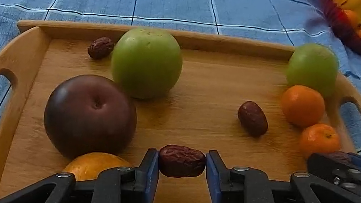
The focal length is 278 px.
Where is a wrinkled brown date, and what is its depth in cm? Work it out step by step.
Pixel: (181, 165)
Edges: (182, 145), (182, 177)
Span in pixels = 177 - 145 = 32 px
True span: about 1.8 cm
Distance from the camera = focal length * true span / span in pixels = 278 * 1.8 / 32 = 15.6 cm
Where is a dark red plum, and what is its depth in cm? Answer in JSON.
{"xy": [90, 115], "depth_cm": 16.8}
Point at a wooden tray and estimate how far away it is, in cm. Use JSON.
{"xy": [210, 81], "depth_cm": 27.0}
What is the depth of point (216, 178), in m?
0.110
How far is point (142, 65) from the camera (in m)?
0.212
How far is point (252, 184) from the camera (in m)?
0.090
